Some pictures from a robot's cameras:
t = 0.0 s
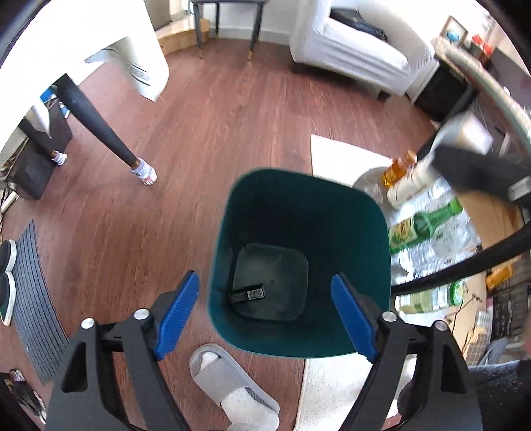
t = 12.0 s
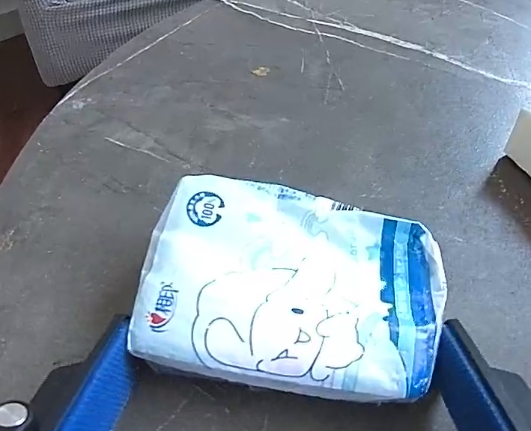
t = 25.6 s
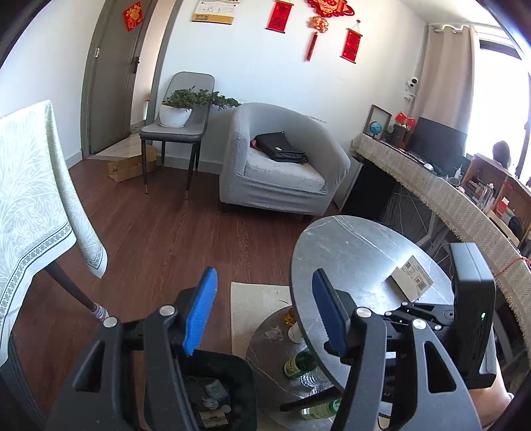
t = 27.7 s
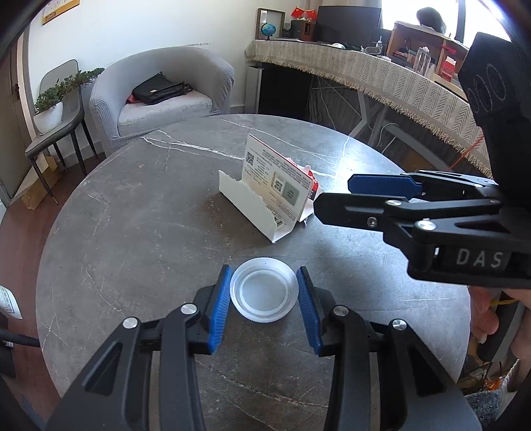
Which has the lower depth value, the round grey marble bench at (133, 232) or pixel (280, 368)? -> Pixel (280, 368)
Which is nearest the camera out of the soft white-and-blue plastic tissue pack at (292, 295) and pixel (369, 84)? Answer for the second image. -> The soft white-and-blue plastic tissue pack at (292, 295)
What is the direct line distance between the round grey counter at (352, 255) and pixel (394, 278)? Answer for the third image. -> 0.100 meters
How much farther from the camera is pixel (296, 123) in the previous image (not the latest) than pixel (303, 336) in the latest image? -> 1.266 meters
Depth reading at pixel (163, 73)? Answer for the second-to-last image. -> 1.136 meters
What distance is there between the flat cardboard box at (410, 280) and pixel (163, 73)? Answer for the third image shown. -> 1.827 meters
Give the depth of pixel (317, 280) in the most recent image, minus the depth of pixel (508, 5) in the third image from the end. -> -0.126 meters
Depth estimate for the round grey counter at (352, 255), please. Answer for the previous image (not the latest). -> 0.352 meters
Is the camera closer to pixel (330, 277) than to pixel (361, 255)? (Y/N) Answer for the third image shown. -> Y
